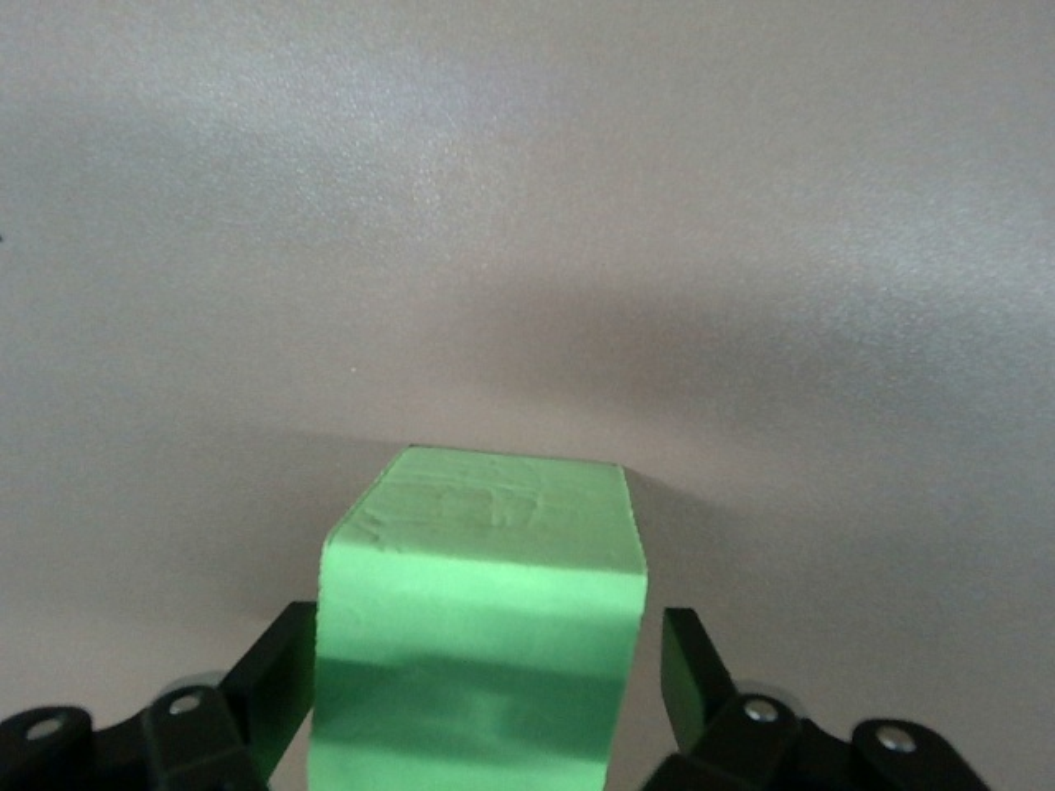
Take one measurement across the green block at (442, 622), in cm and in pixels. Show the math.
Actual span ≈ 5.9 cm
Opposite edges: (318, 615), (637, 635)
Apparent span = √((637 - 318)² + (635 - 615)²) = 320 px
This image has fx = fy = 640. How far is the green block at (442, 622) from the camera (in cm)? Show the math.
Distance = focal length × actual span / apparent span = 640 × 5.9 / 320 = 11.8 cm
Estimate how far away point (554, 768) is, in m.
0.125
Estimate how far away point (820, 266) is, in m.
0.156
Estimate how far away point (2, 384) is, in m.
0.176
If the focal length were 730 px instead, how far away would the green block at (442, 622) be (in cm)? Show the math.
Distance = focal length × actual span / apparent span = 730 × 5.9 / 320 = 13.5 cm
